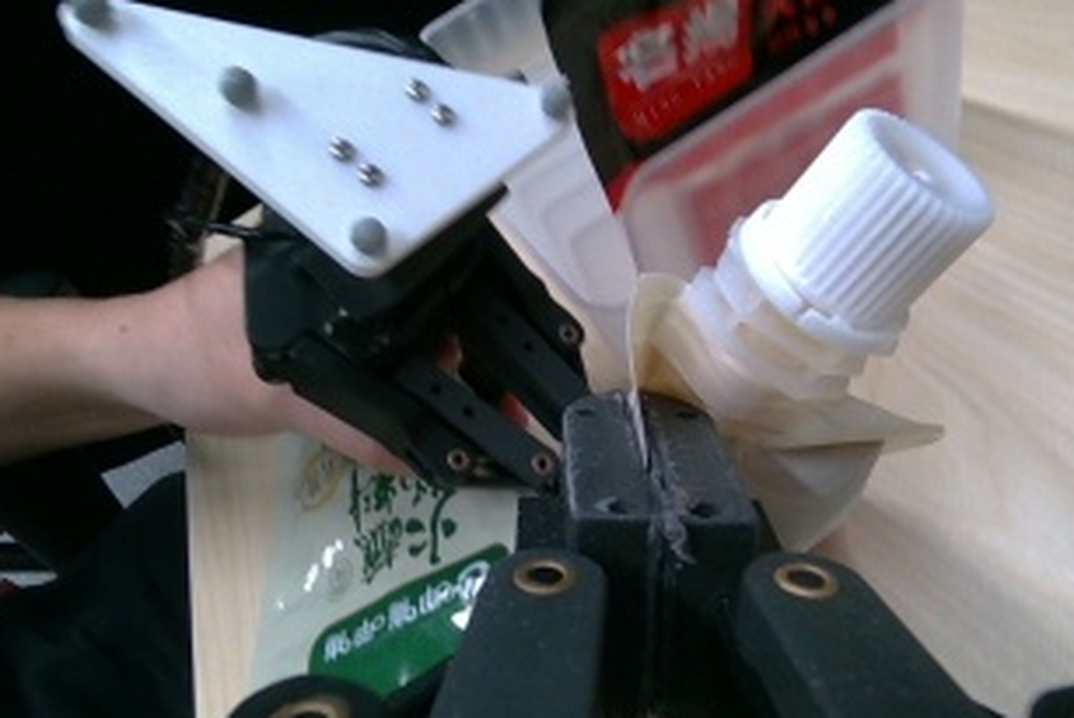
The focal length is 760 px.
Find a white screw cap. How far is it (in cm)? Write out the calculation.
Position in the image: (883, 211)
Opposite edges: (791, 321), (932, 138)
Span in the image = √((932 - 791)² + (321 - 138)²) = 231 px
Physical span ≈ 2.7 cm
Distance from the camera = focal length × physical span / span in the image = 760 × 2.7 / 231 = 8.9 cm
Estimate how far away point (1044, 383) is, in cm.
21.1
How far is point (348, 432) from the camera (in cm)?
21.8
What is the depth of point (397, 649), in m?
0.23
